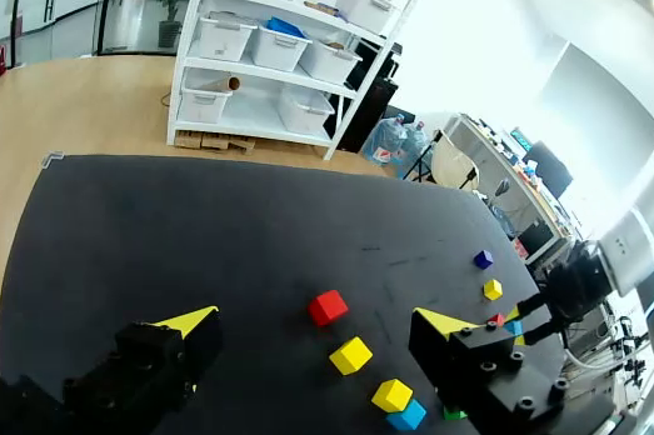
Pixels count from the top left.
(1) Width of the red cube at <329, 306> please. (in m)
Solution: 0.040m.
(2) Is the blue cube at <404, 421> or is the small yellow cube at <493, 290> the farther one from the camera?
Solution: The small yellow cube.
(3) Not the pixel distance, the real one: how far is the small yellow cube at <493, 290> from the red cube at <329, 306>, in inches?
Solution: 15.6in.
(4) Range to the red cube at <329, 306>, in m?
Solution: 0.281m.
